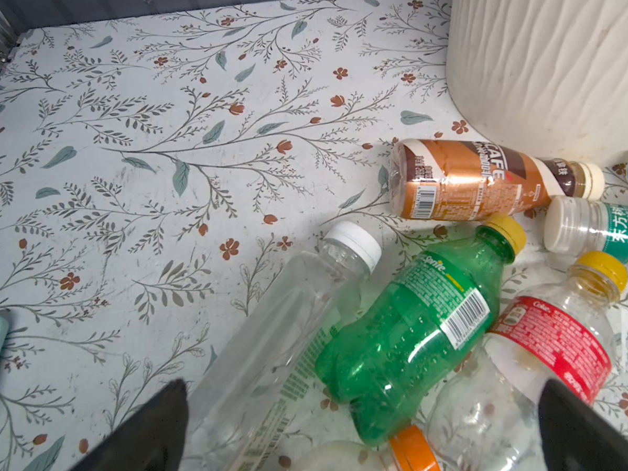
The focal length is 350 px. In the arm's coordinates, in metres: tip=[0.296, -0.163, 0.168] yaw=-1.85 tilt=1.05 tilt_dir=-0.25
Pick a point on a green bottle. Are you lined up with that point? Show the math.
Green bottle: pixel (386, 358)
Where the gripper would land if it went straight down: (367, 426)
Gap right in the image ≈ 0.011 m
Gap up in the image ≈ 0.030 m
Image right, in the arm's axes = (cos(yaw), sin(yaw)) = (cos(-1.85), sin(-1.85)) = (-0.276, -0.961)
Image up, in the arm's axes = (-sin(yaw), cos(yaw)) = (0.961, -0.276)
Move = gap right × image right + gap up × image up = 0.011 × (-0.276, -0.961) + 0.030 × (0.961, -0.276) = (0.026, -0.019) m
New position = tip + move = (0.296, -0.163) + (0.026, -0.019) = (0.322, -0.182) m
Distance to move = √(0.026² + (-0.019)²) = 0.032 m
Lined up (within 0.02 m)? 0.032 ≥ 0.02, so no
